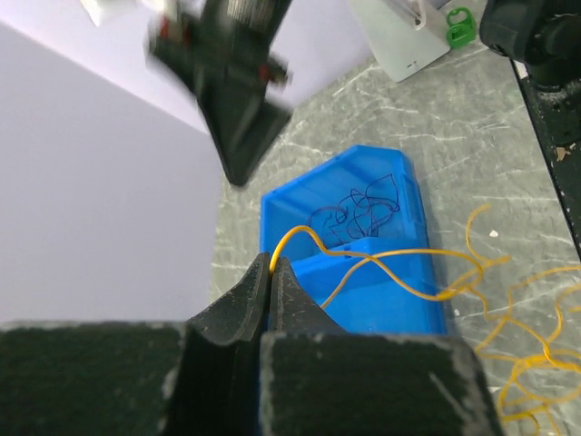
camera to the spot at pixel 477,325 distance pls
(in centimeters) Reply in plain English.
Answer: The spot at pixel 477,325 appears at a camera distance of 41.6 centimeters.
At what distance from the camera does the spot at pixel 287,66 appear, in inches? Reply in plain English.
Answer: The z-distance from the camera to the spot at pixel 287,66 is 30.8 inches.
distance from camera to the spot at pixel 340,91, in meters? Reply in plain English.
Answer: The camera is separated from the spot at pixel 340,91 by 0.736 meters.
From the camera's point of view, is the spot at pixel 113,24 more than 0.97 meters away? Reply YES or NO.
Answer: NO.
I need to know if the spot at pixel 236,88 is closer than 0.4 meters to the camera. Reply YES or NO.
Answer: YES.
